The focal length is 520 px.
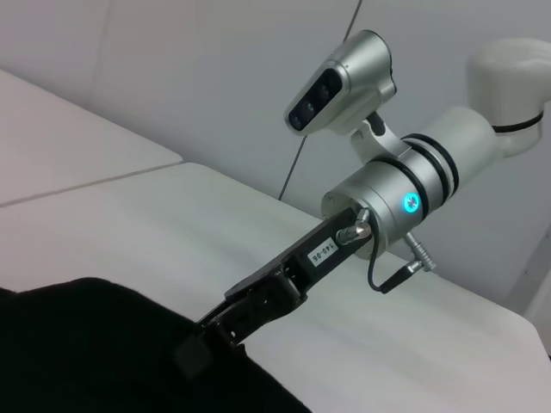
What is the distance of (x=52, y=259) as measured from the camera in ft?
1.422

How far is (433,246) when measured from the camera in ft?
2.621

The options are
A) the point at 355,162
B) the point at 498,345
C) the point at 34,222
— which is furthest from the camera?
the point at 355,162

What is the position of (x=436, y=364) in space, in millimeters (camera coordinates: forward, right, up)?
(518, 164, -152)

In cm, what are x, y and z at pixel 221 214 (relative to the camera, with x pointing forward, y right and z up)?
(68.0, -6.2, -0.7)

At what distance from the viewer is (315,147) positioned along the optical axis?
811 mm

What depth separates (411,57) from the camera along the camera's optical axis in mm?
745

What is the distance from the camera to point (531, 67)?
43.3 centimetres

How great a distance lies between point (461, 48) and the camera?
0.727 meters

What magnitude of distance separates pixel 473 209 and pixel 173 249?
0.463 m

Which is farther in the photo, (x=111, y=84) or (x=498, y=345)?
(x=111, y=84)

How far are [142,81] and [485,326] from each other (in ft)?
2.060

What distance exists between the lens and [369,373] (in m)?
0.454

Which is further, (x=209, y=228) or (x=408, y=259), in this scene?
(x=408, y=259)

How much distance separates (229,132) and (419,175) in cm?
48.0

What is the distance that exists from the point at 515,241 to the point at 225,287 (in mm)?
481

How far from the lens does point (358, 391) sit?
0.422 metres
